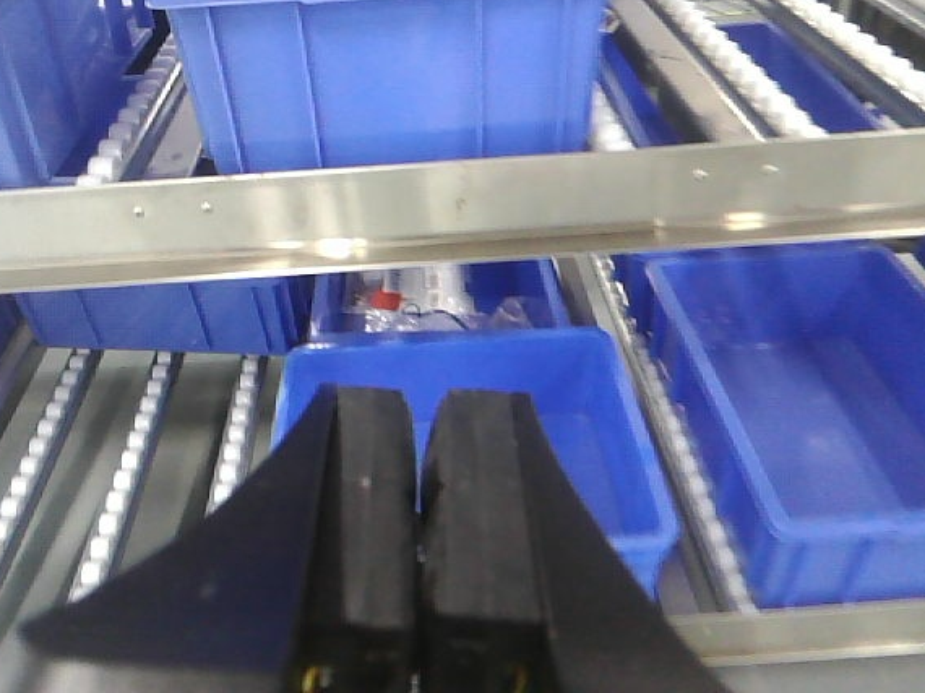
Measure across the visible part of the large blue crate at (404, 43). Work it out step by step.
Physical size ≈ 31.7 cm
Opposite edges: (179, 43), (598, 43)
Apparent size = 598 - 179 = 419 px
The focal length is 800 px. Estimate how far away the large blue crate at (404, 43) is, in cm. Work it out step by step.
Depth = focal length * physical size / apparent size = 800 * 31.7 / 419 = 60.5 cm
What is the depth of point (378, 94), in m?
0.632
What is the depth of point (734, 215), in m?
0.676
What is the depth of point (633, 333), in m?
1.227
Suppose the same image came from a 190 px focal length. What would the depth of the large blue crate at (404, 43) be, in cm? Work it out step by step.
Depth = focal length * physical size / apparent size = 190 * 31.7 / 419 = 14.4 cm
